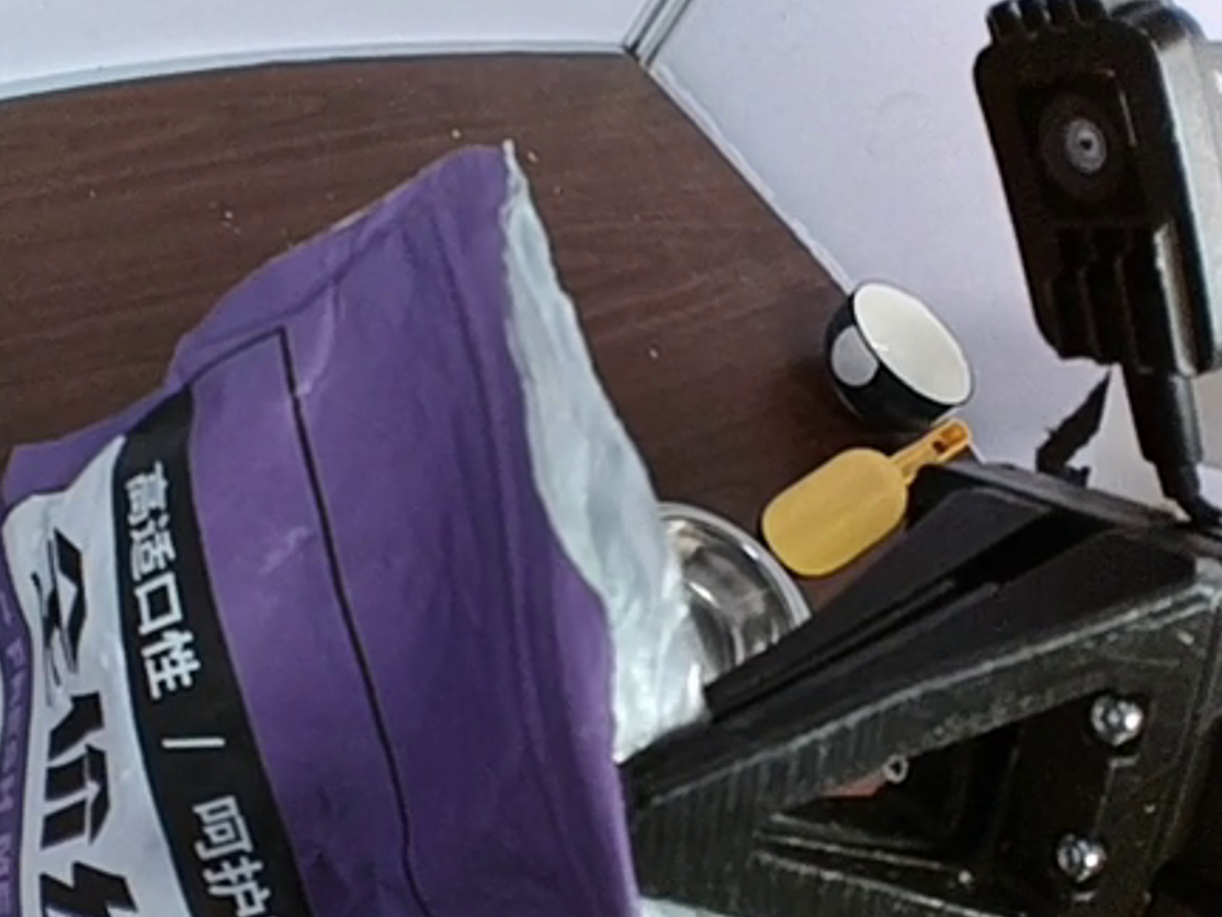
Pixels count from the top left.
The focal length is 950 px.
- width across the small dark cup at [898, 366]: 10.4 centimeters.
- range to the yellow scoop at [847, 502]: 57.3 centimeters.
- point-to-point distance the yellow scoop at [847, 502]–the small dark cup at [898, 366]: 11.9 centimeters.
